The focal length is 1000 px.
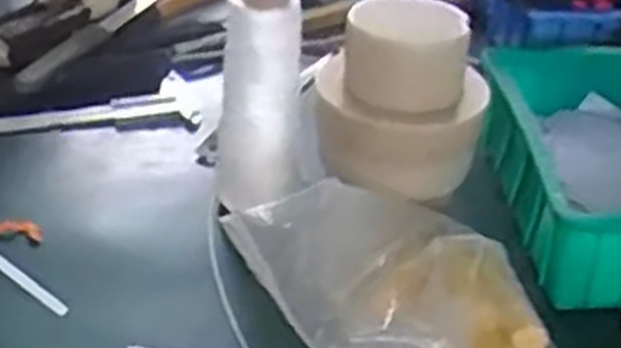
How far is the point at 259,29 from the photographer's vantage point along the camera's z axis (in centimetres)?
61.4

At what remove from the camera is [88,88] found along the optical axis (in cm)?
84.4

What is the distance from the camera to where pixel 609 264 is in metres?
0.61

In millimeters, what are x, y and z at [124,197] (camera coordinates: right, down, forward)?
(-138, 18, 733)

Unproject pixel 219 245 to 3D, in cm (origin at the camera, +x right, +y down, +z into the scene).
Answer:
(-6.1, 4.8, 66.7)

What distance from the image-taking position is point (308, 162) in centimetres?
68.4

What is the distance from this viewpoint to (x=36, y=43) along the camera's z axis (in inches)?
35.72

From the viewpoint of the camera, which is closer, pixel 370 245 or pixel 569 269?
pixel 370 245

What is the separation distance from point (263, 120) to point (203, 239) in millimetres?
95

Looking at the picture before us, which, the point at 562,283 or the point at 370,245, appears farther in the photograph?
the point at 562,283

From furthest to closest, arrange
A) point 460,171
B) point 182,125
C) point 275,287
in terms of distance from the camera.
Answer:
1. point 182,125
2. point 460,171
3. point 275,287

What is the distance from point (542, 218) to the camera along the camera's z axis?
0.62m

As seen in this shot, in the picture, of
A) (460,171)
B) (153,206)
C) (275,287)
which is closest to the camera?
(275,287)

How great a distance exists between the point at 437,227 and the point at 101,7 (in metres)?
0.48

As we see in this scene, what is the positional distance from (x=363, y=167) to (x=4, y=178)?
27.7 centimetres

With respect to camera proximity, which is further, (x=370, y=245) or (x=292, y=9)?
(x=292, y=9)

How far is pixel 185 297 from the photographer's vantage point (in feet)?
2.10

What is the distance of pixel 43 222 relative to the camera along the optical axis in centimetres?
70.4

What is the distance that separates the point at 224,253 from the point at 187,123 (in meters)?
0.17

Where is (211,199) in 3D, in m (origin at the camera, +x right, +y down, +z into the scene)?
(-0.071, 0.018, 0.714)

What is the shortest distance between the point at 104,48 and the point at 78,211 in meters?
0.24

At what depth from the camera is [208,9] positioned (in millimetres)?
983
